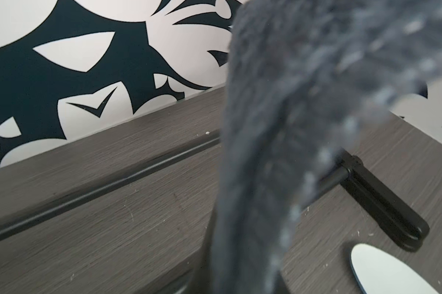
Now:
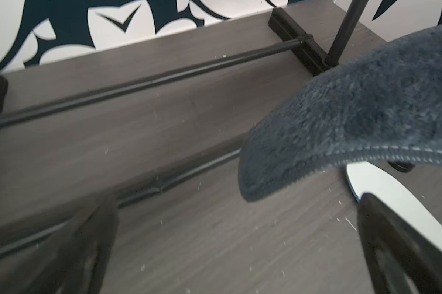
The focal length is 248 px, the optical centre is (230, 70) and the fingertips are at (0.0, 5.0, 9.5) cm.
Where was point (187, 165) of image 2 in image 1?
[170, 287]
